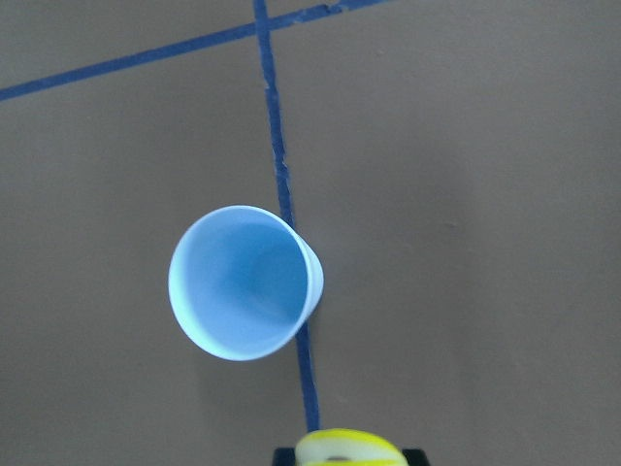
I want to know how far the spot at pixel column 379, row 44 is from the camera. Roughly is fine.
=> 31 cm
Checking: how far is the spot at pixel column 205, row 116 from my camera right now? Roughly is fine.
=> 33 cm
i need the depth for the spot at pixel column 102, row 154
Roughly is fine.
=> 35 cm
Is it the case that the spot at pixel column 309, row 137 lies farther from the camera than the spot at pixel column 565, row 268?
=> yes
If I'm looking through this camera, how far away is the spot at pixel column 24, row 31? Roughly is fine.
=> 37 cm
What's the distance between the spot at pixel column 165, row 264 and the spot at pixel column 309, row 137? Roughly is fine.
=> 14 cm
